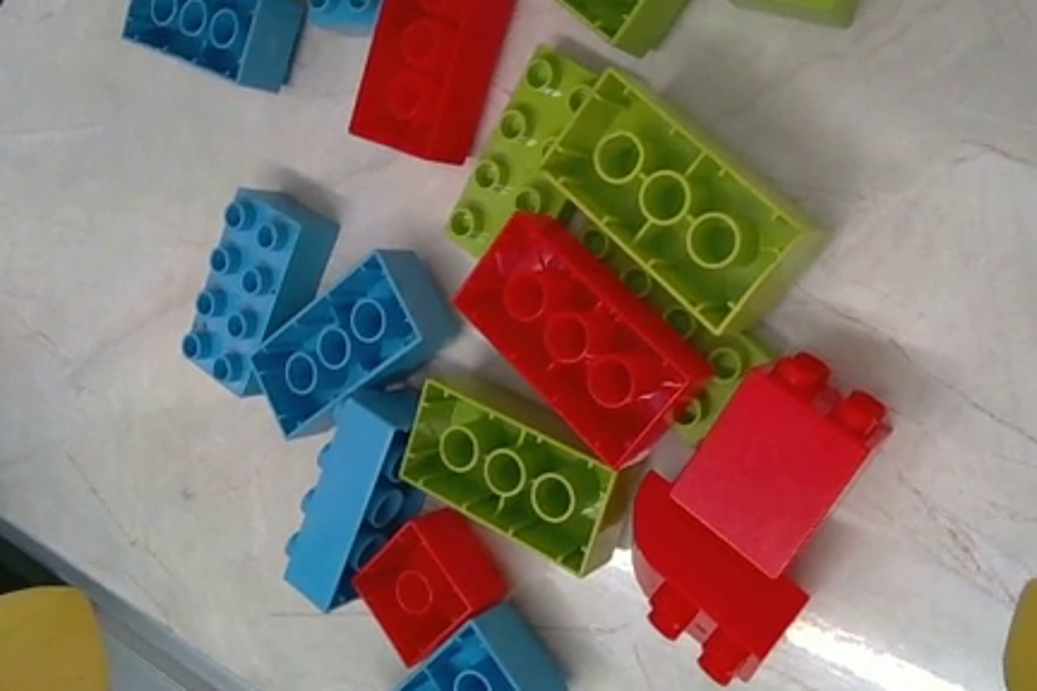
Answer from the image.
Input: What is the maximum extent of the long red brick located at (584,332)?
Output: Approximately 6.7 cm.
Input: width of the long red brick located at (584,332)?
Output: Approximately 3.6 cm.
